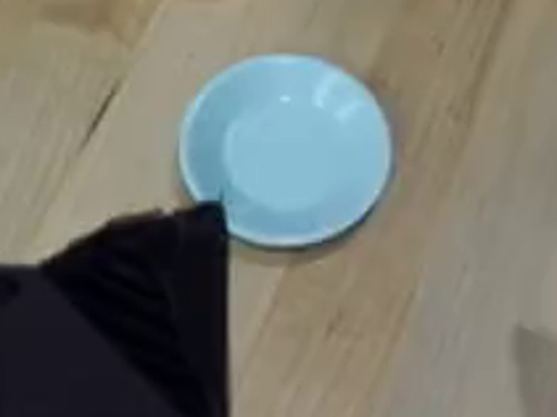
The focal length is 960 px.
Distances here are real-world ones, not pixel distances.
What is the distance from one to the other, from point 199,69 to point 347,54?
60 mm

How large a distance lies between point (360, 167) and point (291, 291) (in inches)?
2.09

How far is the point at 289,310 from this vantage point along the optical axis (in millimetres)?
342

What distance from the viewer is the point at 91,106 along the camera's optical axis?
37.3 centimetres

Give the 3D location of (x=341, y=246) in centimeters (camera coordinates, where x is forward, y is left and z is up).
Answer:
(35.2, -2.3, -1.4)

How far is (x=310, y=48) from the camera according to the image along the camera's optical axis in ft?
1.26

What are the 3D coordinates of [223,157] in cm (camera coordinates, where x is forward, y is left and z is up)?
(36.1, 2.1, 2.0)

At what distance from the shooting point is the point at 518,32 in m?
0.39

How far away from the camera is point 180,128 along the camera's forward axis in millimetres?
370

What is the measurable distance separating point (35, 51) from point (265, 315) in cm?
14.4

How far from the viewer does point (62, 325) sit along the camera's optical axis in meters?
0.13

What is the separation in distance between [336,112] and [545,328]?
0.11m

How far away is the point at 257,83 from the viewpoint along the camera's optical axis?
370 millimetres

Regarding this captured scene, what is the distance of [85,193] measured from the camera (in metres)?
0.36

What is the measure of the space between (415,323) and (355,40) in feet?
0.39

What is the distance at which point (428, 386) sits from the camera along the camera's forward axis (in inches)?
13.10

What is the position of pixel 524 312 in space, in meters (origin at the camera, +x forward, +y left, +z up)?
(0.344, -0.085, -0.036)
